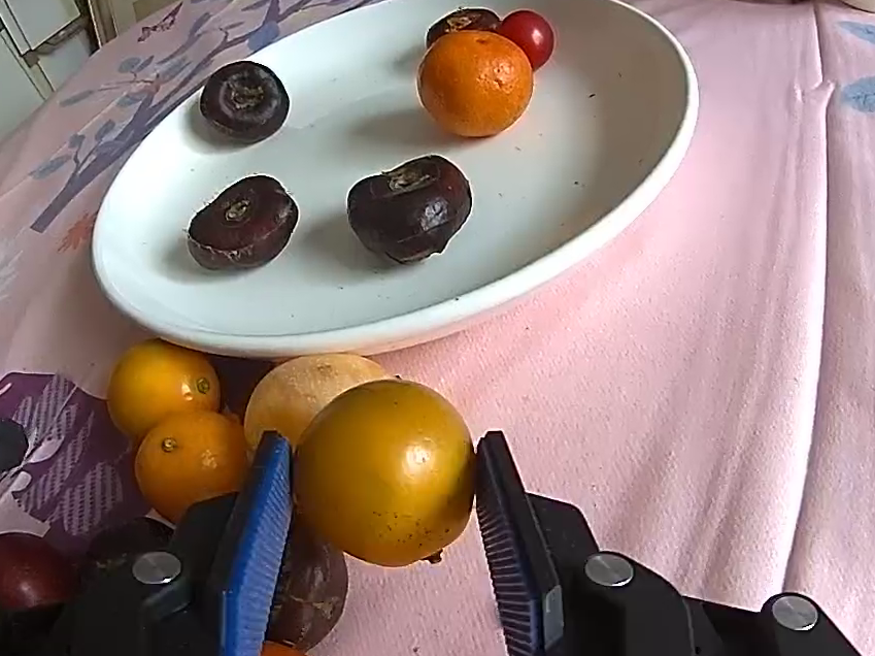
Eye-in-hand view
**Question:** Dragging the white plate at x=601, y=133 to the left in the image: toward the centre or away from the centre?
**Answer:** toward the centre

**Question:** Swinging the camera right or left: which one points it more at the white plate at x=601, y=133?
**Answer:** right

